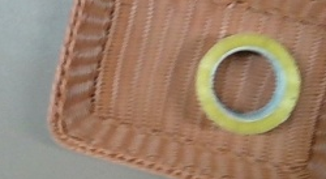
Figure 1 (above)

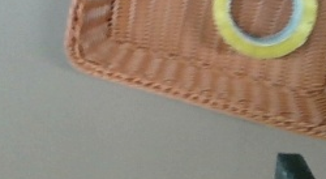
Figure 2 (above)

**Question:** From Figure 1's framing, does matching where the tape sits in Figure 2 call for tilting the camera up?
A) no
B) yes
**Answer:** A

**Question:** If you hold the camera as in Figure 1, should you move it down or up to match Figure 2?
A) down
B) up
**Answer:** A

